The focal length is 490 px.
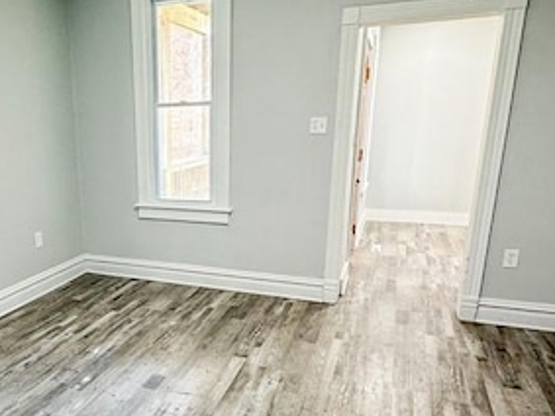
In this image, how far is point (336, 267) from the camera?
3959mm

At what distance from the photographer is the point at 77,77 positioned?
4103 mm

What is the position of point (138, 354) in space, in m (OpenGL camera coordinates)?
(-0.86, -0.90, -2.86)

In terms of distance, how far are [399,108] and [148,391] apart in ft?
17.2

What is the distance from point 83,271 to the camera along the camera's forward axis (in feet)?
14.2

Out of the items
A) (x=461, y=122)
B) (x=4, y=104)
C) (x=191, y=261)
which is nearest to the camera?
(x=4, y=104)

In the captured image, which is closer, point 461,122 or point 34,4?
point 34,4

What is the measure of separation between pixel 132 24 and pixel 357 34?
1682mm

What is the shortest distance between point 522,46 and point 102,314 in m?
3.14

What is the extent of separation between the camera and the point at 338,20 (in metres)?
3.69

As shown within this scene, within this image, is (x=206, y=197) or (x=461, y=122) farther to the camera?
(x=461, y=122)

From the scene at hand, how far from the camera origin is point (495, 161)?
3.65 metres

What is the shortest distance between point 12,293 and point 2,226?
1.71 feet

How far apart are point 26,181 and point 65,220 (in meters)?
0.62

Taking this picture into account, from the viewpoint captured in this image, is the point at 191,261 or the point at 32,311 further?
the point at 191,261

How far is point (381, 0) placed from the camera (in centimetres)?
364

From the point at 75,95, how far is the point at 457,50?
4.47 m

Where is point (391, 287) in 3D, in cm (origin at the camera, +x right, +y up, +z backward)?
(86, -69, -442)

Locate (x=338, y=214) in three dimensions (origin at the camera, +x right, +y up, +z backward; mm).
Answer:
(380, -76, -3899)

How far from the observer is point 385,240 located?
19.8 ft

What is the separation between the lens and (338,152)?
3.82m

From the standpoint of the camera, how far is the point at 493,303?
3779 mm

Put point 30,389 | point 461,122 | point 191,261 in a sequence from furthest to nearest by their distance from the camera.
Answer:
1. point 461,122
2. point 191,261
3. point 30,389
